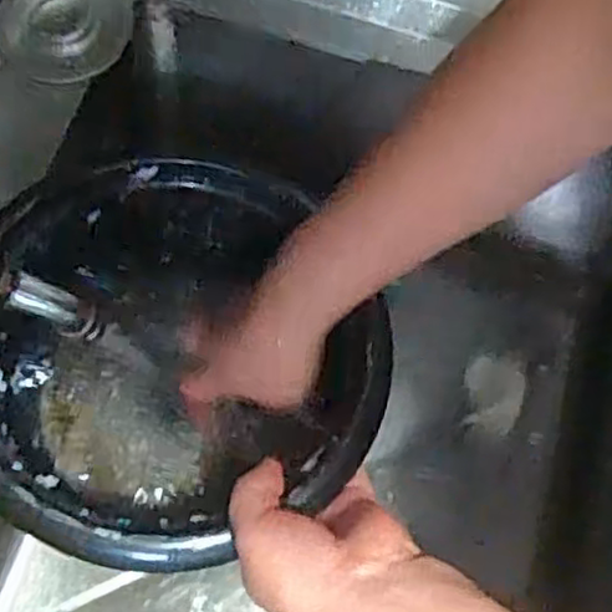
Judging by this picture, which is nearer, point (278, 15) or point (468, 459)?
point (278, 15)

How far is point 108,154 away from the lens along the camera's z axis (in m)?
0.57

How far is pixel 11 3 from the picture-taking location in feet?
1.67

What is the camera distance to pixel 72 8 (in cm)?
51.5

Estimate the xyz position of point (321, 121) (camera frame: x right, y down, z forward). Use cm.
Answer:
(1.1, -12.9, 58.2)

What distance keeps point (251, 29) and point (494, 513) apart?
399 millimetres

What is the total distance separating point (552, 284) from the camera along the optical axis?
722 mm

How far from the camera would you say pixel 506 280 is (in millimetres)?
726

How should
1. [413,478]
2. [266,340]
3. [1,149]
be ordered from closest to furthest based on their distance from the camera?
[266,340], [1,149], [413,478]

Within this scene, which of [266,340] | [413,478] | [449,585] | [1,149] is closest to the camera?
[449,585]

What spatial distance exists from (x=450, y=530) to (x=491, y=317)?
191 millimetres

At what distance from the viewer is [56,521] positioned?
1.312ft

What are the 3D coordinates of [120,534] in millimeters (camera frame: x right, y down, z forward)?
(-90, 111, 403)

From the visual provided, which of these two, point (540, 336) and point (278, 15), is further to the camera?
point (540, 336)

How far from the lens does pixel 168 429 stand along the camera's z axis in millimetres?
518

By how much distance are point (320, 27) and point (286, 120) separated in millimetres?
73

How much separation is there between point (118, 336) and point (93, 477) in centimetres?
8.8

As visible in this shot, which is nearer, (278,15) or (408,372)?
(278,15)

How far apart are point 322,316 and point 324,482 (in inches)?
3.35

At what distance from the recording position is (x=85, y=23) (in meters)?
0.52

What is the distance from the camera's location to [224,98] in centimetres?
59.1

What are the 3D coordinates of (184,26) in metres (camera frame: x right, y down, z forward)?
(-0.081, -0.187, 0.558)

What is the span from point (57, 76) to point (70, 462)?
237mm
